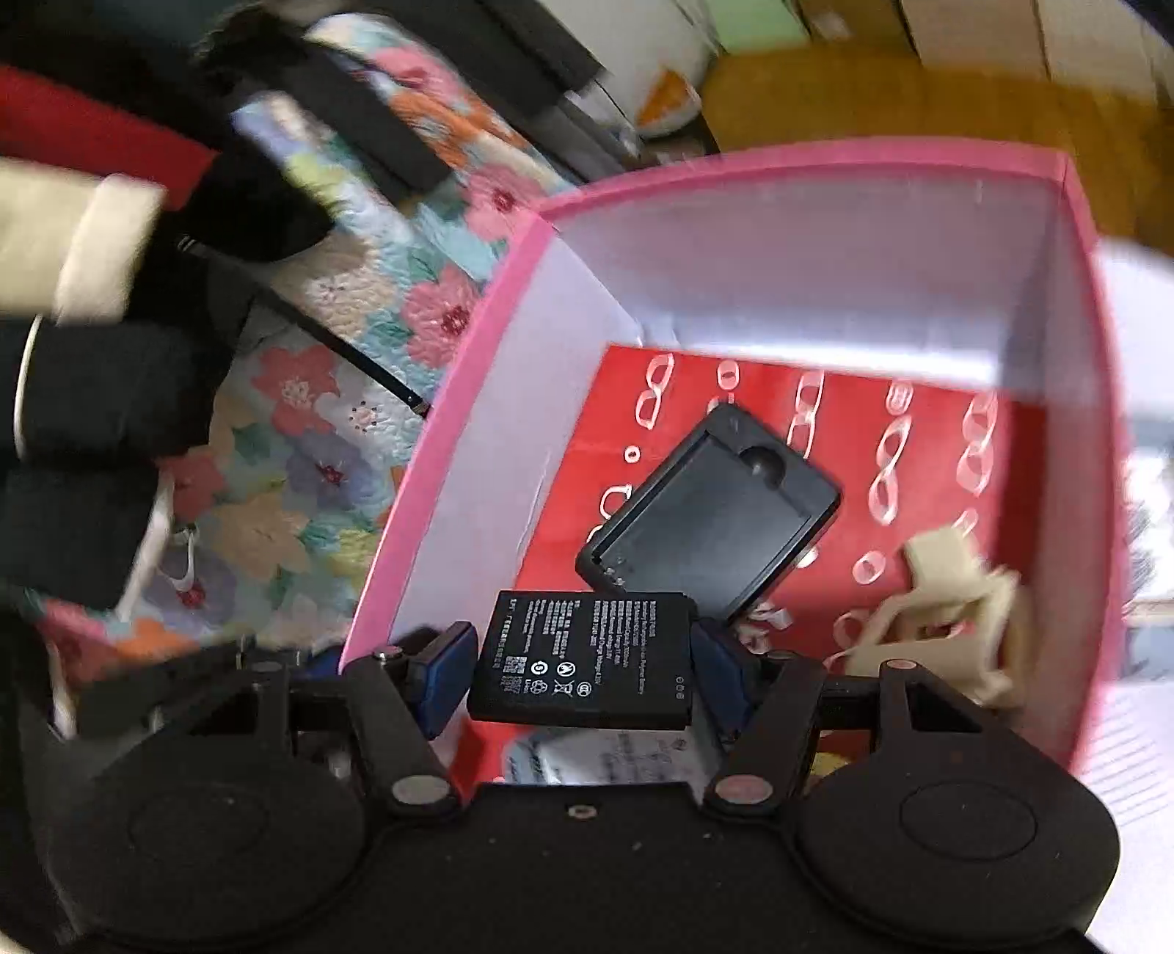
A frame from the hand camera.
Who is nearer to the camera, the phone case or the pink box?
the pink box
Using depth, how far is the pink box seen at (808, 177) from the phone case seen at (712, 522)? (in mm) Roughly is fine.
approximately 123 millimetres
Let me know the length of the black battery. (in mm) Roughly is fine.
approximately 51 millimetres
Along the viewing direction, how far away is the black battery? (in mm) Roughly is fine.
approximately 126 millimetres
